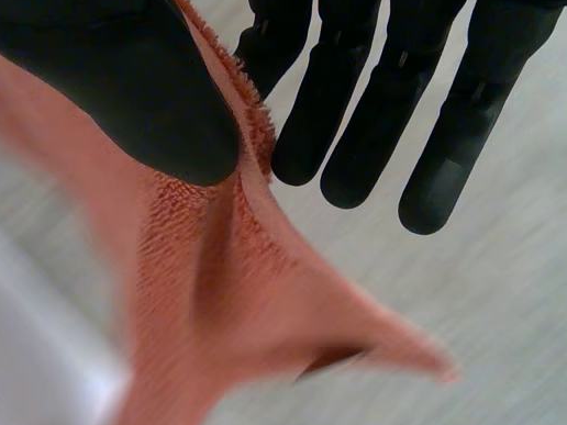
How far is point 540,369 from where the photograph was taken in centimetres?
54.9

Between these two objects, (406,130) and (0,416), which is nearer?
(0,416)

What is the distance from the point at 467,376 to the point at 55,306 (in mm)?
560

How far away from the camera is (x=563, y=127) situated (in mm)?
549

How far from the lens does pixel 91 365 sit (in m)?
0.56

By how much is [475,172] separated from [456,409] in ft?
1.02

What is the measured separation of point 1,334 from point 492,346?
59.2 centimetres

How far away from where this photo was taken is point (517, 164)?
55.4 cm

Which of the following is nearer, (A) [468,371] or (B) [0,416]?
(B) [0,416]

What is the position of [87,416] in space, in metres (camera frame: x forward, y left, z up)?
(0.479, 0.219, -0.229)

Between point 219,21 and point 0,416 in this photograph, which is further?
point 219,21

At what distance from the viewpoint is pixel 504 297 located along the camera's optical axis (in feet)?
1.82

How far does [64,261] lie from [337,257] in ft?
1.25

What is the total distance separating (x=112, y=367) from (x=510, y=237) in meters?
0.56

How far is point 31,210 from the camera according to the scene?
613mm

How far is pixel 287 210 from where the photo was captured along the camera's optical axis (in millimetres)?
581

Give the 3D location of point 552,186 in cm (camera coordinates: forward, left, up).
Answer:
(54.9, -34.7, 3.4)

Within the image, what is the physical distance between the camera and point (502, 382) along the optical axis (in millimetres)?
553

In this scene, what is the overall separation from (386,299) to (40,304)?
0.46 metres

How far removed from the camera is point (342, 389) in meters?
0.57

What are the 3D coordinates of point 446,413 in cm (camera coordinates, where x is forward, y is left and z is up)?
(56.0, -21.6, -26.6)
